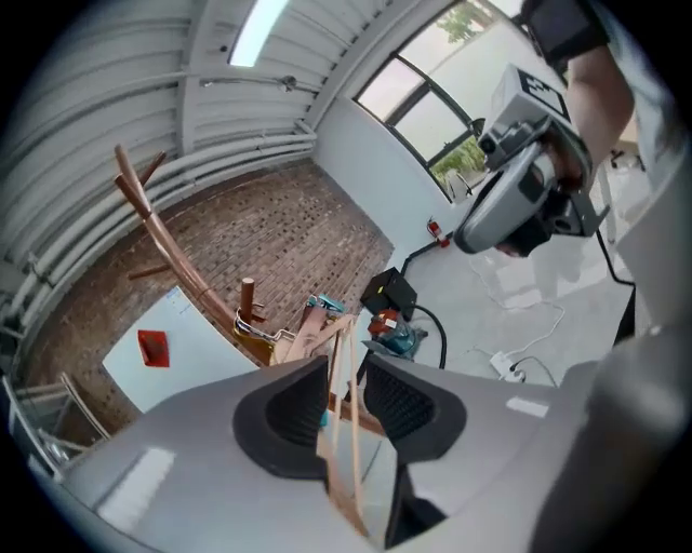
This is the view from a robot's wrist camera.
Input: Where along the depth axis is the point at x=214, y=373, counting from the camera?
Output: around 49.4 cm
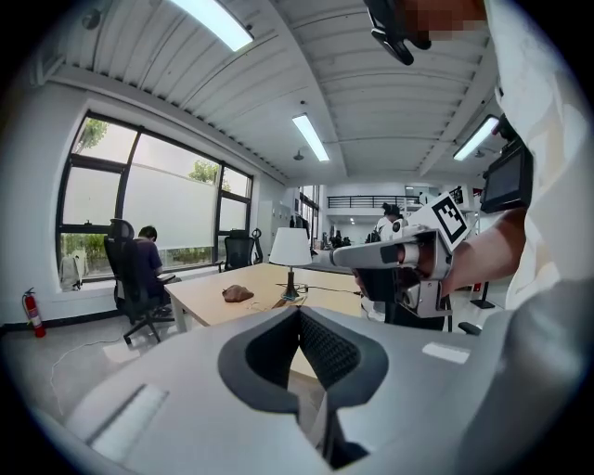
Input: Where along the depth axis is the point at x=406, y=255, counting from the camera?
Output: around 13.6 cm
